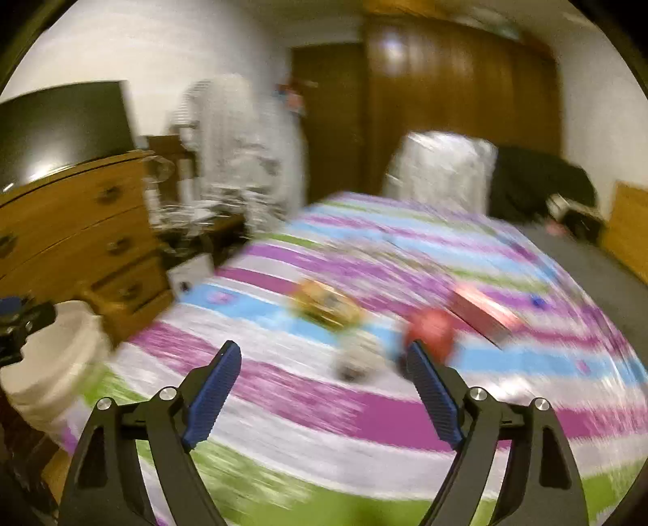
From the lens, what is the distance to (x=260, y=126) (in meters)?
1.380

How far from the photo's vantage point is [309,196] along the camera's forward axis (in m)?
2.588

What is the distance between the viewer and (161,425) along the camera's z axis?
0.052 meters

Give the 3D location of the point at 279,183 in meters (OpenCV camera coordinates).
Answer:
(-0.304, -0.643, 1.630)

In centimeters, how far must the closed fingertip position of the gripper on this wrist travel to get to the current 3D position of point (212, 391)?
6.6

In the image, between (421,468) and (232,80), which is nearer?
(421,468)

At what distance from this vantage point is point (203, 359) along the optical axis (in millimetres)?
247

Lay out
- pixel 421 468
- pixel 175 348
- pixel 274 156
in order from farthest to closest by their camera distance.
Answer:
1. pixel 274 156
2. pixel 175 348
3. pixel 421 468

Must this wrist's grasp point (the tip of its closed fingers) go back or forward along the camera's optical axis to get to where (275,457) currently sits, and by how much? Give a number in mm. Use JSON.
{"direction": "forward", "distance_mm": 27}

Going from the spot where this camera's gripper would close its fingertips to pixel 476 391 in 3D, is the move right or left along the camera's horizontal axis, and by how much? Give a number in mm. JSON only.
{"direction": "right", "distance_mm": 51}

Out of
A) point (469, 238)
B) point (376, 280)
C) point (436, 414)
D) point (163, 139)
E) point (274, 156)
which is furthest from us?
point (274, 156)

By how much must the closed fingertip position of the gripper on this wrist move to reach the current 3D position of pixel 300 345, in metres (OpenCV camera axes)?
(-0.028, 0.045, 0.156)

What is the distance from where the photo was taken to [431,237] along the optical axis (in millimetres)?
689

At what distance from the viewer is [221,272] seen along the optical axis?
0.439m

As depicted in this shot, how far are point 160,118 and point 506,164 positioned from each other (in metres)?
2.335

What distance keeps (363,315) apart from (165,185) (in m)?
1.340

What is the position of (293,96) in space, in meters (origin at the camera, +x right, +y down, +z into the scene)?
(-0.309, -1.877, 2.095)

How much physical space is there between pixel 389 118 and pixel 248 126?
118.0 cm

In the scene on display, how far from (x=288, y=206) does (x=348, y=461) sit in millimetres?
1778

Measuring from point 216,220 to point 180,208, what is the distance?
0.253 meters

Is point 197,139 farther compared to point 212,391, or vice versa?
point 197,139

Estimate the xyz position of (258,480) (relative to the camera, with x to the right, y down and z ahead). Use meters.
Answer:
(-0.048, 0.153, 0.134)

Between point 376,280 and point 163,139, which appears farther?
point 163,139

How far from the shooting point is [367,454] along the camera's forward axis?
160 mm

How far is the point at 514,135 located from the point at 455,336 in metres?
2.316

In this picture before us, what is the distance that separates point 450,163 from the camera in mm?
1323

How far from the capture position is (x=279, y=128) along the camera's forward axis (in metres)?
1.699
